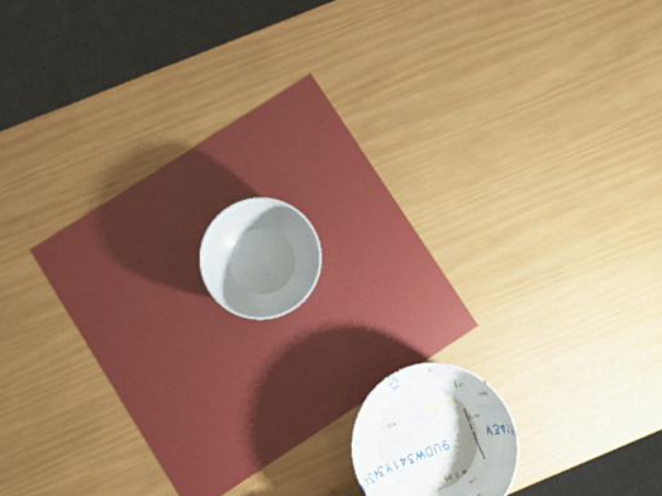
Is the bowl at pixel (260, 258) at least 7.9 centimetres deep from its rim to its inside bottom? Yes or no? no
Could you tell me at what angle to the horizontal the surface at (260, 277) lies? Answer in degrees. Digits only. 0
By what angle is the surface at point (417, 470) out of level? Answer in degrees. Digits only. 0
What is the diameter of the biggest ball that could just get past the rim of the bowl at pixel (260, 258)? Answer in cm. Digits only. 13.3
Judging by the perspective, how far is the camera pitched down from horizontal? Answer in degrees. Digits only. 85
